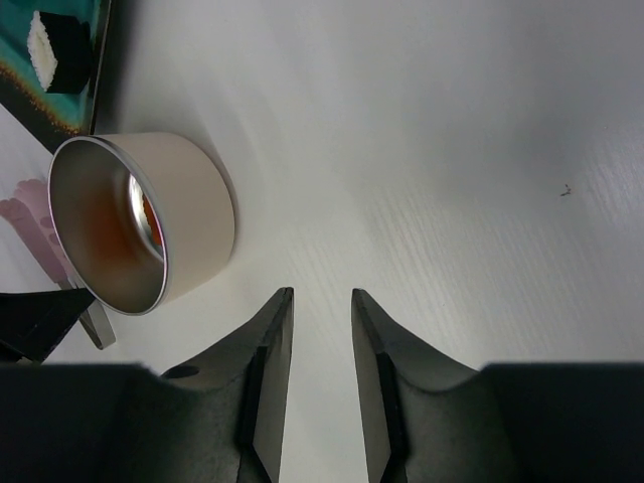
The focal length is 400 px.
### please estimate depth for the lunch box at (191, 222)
~9.2 inches

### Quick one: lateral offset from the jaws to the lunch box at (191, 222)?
left by 3.1 inches

